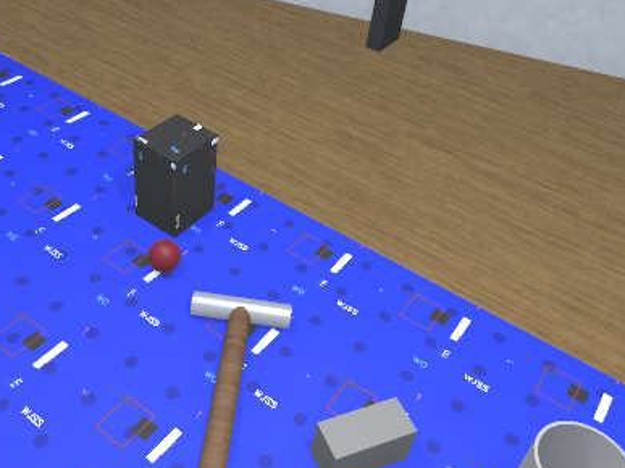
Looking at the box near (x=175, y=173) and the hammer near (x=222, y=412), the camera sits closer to the hammer.
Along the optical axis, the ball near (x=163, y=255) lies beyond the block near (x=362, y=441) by 154 mm.
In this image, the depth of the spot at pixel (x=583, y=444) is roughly 645 mm.
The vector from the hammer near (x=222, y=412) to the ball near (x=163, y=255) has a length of 211 mm.
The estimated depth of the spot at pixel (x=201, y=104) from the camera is 2718 mm.
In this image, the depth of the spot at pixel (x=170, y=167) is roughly 798 mm.
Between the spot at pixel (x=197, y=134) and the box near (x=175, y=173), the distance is 64 mm.
